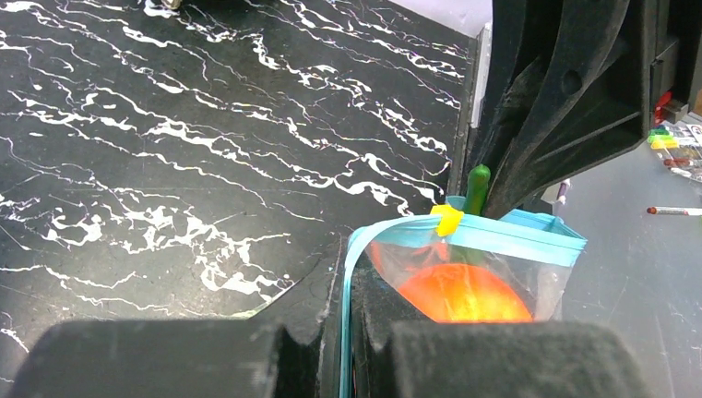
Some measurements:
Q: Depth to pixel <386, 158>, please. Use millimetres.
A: 481 mm
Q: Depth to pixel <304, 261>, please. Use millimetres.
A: 384 mm
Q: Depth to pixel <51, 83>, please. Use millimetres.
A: 402 mm
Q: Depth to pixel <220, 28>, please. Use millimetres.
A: 511 mm
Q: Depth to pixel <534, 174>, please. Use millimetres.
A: 191 mm
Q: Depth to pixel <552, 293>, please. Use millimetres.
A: 180 mm
